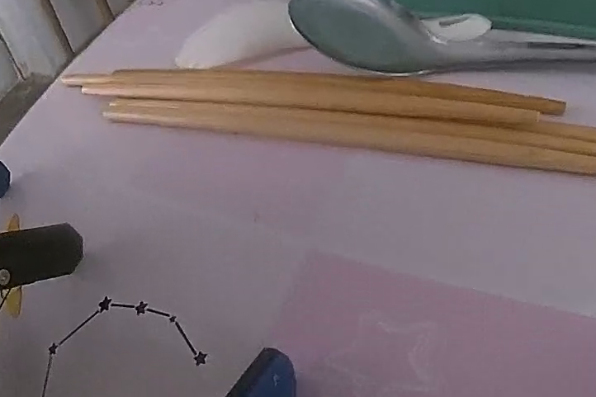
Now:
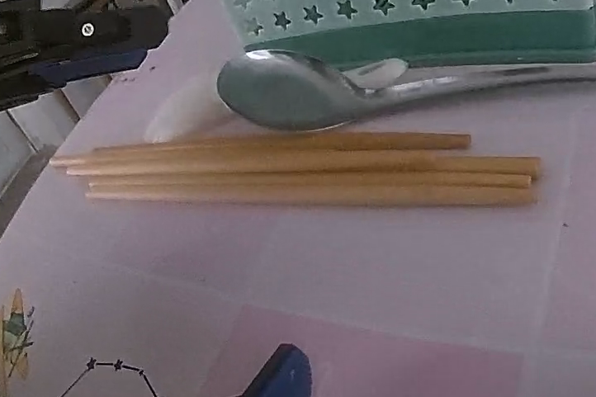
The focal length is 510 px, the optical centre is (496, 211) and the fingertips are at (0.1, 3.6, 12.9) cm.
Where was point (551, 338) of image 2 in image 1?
out of view
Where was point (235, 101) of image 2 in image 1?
[309, 30]
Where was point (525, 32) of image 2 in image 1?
out of view
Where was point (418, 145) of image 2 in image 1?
[513, 105]
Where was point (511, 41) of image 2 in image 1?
out of view
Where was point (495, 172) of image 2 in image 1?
out of view
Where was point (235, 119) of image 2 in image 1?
[293, 53]
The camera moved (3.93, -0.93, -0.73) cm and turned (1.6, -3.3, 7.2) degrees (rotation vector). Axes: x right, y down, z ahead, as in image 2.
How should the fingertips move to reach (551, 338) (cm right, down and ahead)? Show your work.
In image 1: out of view, so can't triangulate
Estimated depth ≈ 12.8 cm
Right of the camera = (x − centre x) × depth / focal length = (551 − 496) × 12.8 / 510 = 1.4 cm
Down from the camera = (y − centre y) × depth / focal length = (338 − 211) × 12.8 / 510 = 3.2 cm
From the fingertips = (right, down, depth) − fingertips = (1.4, 3.2, 12.8) − (0.1, 3.6, 12.9) = (1.3, -0.4, -0.1) cm
Would closing now pinch that exact spot? yes
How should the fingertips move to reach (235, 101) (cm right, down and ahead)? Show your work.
In image 1: (309, 30)
Lens distortion: too large to triangulate
Estimated depth ≈ 18.5 cm
Right of the camera ≈ -10.6 cm
Down from the camera ≈ -4.5 cm
From the fingertips = (right, down, depth) − fingertips = (-10.6, -4.5, 18.5) − (0.1, 3.6, 12.9) = (-10.7, -8.1, 5.6) cm
Would closing now pinch that exact spot? no
